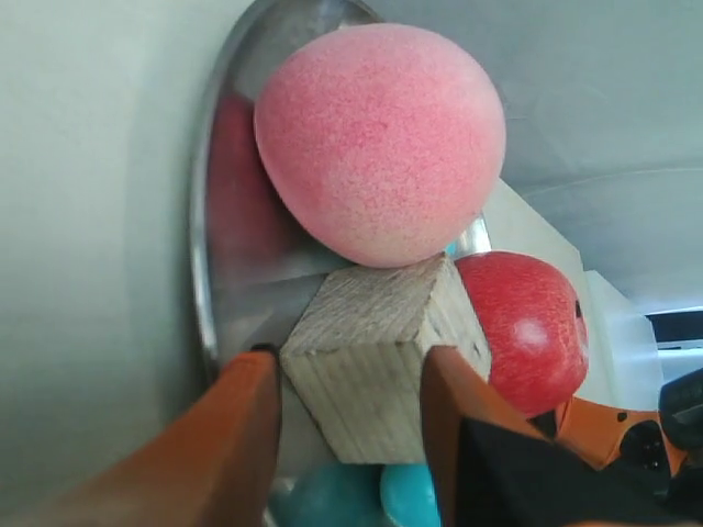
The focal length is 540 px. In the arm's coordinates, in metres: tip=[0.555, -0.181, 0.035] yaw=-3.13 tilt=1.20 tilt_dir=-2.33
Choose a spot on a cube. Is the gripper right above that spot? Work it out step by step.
Cube: at (380, 352)
Spot straight below the gripper: (186, 395)
Offset right in the image ≈ 0.028 m
Offset up in the image ≈ 0.012 m
Image right, in the arm's axes = (cos(yaw), sin(yaw)) = (cos(-3.13), sin(-3.13)) = (-1.000, -0.012)
Image up, in the arm's axes = (-sin(yaw), cos(yaw)) = (0.012, -1.000)
Move = offset right × image right + offset up × image up = 0.028 × (-1.000, -0.012) + 0.012 × (0.012, -1.000) = (-0.028, -0.012) m
New position = tip + move = (0.555, -0.181) + (-0.028, -0.012) = (0.527, -0.193) m
Distance to move = √((-0.028)² + (-0.012)²) = 0.030 m
Lined up (within 0.02 m)? 0.030 ≥ 0.02, so no
